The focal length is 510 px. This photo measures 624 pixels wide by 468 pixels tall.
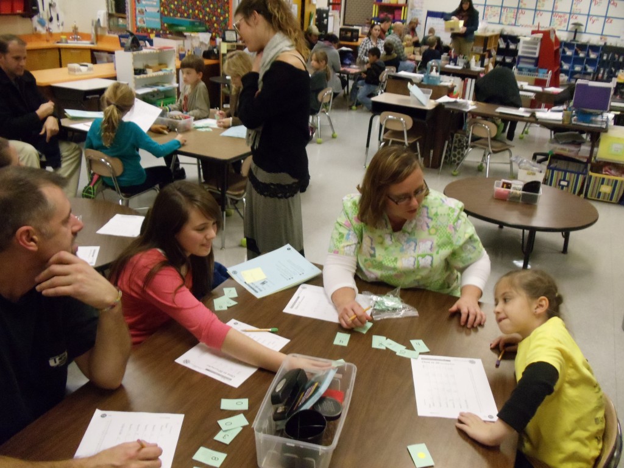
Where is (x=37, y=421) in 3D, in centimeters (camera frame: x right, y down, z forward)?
(-64, 44, 119)

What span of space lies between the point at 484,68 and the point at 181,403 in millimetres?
7753

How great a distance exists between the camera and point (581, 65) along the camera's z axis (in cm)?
1007

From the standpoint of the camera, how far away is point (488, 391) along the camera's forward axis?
139 centimetres

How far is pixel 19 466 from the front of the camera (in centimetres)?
101

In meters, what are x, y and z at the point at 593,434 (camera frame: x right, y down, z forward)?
(0.72, 0.51, 1.31)

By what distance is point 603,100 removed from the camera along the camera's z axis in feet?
17.1

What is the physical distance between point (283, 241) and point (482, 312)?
125 centimetres

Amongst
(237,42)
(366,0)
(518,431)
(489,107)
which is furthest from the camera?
(366,0)

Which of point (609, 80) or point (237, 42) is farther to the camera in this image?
point (609, 80)

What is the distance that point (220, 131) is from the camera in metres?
4.34

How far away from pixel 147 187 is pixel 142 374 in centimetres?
270

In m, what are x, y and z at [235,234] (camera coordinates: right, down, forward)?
(-0.61, 0.01, 4.11)

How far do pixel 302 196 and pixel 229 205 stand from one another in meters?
0.83

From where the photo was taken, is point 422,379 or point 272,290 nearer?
point 422,379

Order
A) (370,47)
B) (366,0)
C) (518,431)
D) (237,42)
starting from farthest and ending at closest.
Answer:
(366,0)
(370,47)
(237,42)
(518,431)

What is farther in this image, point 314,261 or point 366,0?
point 366,0

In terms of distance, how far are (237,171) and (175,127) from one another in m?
0.63

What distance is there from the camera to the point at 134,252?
162 cm

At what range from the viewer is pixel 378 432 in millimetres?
1220

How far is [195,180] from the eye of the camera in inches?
199

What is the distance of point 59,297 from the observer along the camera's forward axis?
1.26 meters

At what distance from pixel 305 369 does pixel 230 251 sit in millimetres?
2598
